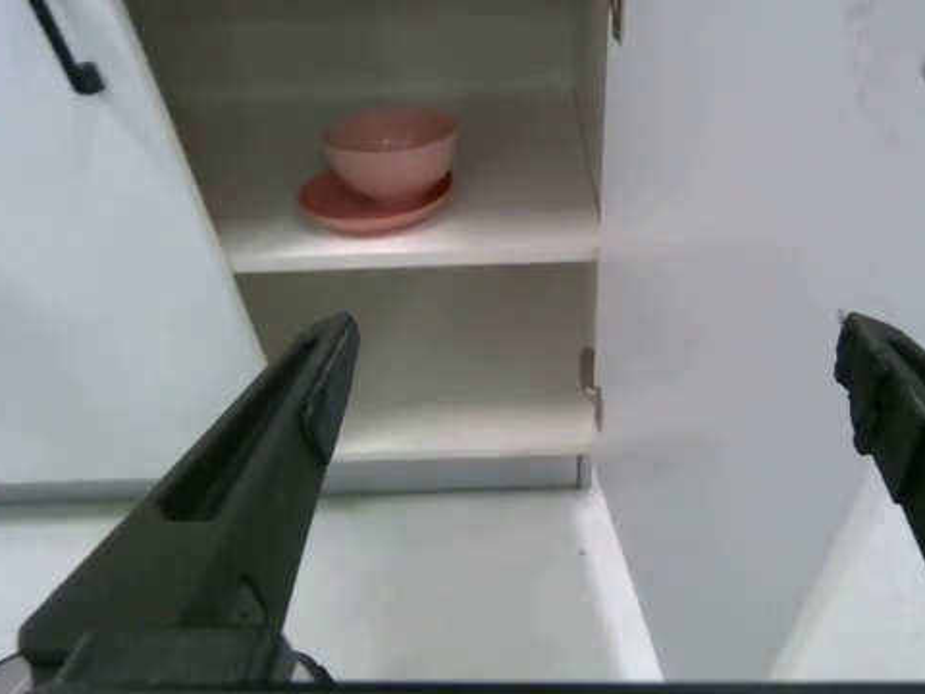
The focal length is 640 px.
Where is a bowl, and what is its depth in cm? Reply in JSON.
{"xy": [388, 172], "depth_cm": 62.0}
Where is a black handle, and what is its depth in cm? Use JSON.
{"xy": [83, 70], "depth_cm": 46.0}
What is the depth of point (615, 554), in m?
0.79
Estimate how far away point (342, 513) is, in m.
0.84
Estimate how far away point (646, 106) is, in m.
0.44
